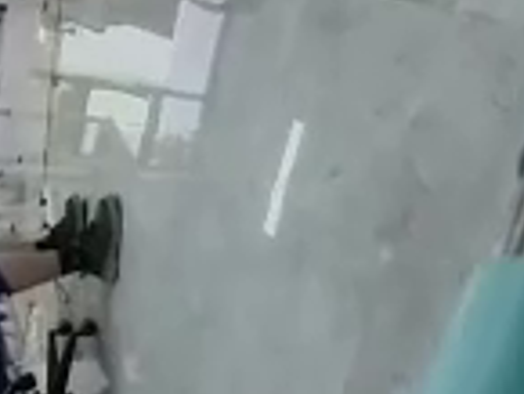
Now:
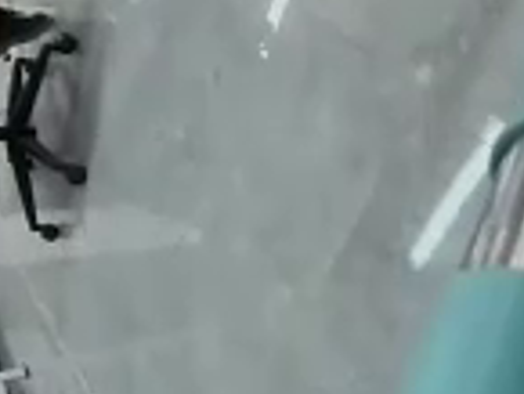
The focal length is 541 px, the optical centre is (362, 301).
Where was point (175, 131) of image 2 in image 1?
[194, 300]
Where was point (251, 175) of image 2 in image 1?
[259, 339]
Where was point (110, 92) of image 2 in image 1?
[136, 262]
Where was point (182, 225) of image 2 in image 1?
[206, 382]
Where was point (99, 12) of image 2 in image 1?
[125, 188]
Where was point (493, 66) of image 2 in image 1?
[438, 245]
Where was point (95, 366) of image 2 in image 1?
out of view
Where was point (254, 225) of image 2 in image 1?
[266, 382]
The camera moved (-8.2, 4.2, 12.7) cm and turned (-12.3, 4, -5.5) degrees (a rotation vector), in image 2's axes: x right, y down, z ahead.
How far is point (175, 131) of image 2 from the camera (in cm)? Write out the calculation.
Same point in image 1: (194, 300)
Lens distortion: too large to triangulate
Depth ≈ 107.6 cm
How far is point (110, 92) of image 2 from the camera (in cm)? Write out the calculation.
Same point in image 1: (136, 262)
Lens distortion: too large to triangulate
Depth ≈ 128.1 cm
